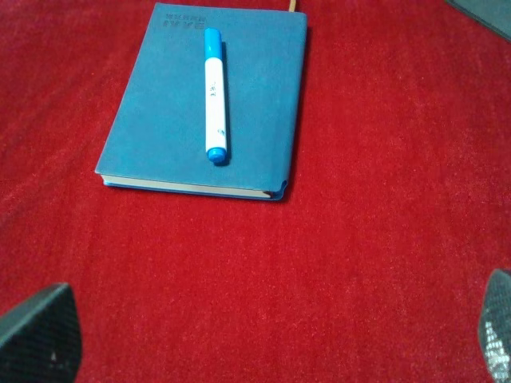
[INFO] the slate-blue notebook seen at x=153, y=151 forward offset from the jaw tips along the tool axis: 27.2 cm
